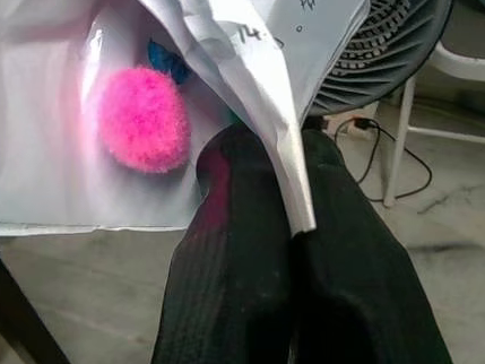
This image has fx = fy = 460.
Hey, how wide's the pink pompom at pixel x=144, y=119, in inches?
0.8
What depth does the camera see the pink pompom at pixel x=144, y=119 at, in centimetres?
9.8
